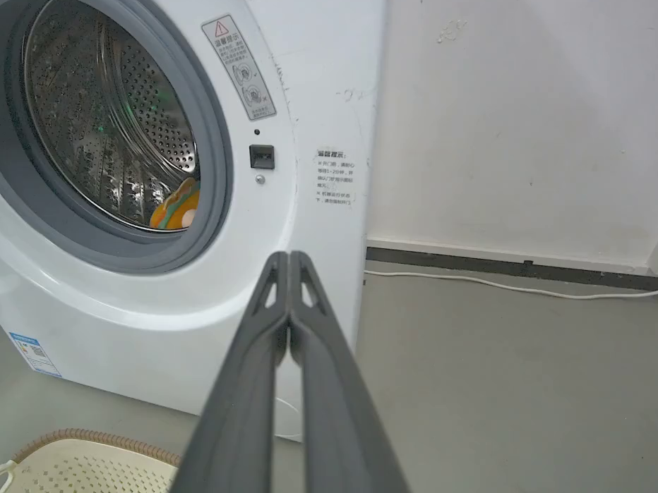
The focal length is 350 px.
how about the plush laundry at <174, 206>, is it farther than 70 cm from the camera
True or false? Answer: False.
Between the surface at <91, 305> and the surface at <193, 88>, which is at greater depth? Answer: surface at <91, 305>
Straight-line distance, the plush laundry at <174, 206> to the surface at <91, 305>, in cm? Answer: 19.5
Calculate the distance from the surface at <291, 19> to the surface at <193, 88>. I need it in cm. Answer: 10.5
